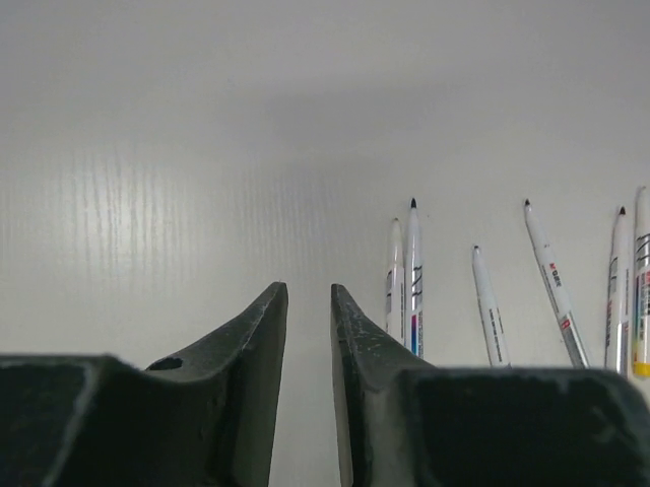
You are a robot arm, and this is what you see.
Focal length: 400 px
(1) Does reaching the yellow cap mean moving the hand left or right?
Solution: Right.
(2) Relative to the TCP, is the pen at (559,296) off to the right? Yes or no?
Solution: Yes.
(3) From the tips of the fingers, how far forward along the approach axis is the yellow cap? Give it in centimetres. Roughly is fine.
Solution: 2 cm.
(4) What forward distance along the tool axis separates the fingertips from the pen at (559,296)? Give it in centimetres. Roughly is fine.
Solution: 5 cm.
